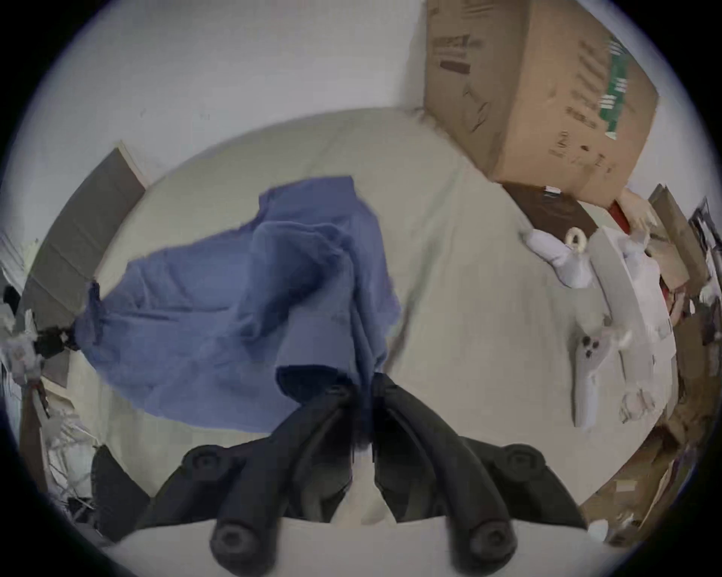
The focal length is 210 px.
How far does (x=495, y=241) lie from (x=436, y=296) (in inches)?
5.46

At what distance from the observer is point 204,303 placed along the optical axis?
0.781 ft

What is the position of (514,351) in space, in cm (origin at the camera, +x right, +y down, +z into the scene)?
(17.3, 7.1, 19.3)

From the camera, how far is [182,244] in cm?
33.9

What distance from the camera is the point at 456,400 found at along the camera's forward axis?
0.589 feet

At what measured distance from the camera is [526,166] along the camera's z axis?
0.999 ft

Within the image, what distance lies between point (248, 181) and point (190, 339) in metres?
0.383

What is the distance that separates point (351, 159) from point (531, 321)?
44.0 cm

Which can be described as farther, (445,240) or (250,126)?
(250,126)

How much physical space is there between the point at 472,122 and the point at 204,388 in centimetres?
68.8

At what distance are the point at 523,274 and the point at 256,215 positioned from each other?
1.433ft

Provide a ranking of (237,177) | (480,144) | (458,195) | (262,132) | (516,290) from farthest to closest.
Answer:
1. (262,132)
2. (237,177)
3. (480,144)
4. (458,195)
5. (516,290)

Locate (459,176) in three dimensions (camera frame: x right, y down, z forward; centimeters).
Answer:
(19.4, -22.2, 35.5)

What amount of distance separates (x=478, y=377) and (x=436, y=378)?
0.154ft

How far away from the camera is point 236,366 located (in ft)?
0.654

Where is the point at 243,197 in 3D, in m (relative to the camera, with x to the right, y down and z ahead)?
(-0.248, -0.195, 0.382)

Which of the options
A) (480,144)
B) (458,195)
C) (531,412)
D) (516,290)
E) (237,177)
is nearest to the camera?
(531,412)

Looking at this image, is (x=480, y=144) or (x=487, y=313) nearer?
(x=487, y=313)

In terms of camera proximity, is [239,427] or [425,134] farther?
[425,134]

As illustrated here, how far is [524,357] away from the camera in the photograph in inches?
7.42

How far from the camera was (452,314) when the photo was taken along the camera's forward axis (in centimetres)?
22.5

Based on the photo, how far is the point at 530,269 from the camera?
0.792 ft

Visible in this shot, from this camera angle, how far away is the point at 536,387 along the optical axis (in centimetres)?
16.8
